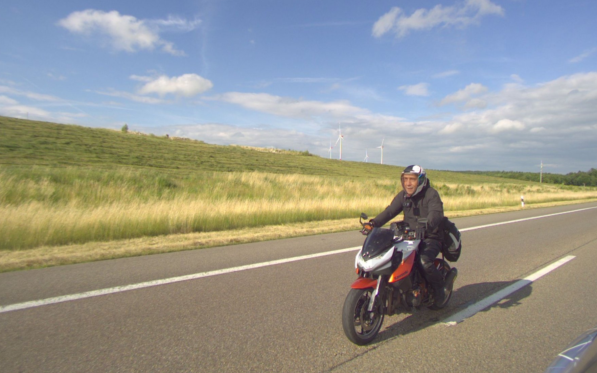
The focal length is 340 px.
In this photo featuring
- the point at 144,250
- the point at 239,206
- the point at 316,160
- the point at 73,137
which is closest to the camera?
the point at 144,250

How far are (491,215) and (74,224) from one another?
19732mm

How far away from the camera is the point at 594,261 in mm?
6792

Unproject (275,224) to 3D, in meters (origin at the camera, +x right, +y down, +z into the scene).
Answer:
(-0.98, 1.54, 14.30)

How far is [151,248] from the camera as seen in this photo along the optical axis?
836 centimetres

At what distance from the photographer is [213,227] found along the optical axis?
12618mm

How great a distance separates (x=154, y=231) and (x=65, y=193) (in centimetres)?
1091

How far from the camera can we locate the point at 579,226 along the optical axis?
13.3 meters

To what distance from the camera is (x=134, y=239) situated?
10364mm

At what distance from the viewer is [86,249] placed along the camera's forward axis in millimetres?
8839

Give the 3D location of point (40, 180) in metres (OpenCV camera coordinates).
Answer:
(-15.85, -0.36, 20.62)

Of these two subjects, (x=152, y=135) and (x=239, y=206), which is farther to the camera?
(x=152, y=135)

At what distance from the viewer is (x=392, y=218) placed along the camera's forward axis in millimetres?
4028

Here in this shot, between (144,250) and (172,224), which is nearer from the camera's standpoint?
(144,250)

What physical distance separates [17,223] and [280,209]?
9900mm

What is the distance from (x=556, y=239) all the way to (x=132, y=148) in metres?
48.3

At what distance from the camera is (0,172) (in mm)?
20470

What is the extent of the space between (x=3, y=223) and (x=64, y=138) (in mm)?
40601

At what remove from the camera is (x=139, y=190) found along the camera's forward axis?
77.1ft

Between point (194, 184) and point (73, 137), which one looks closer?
point (194, 184)

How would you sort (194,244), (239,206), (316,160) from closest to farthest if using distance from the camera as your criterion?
(194,244) < (239,206) < (316,160)

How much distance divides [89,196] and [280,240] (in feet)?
46.6

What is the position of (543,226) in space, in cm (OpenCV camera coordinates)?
(975, 152, 1335)
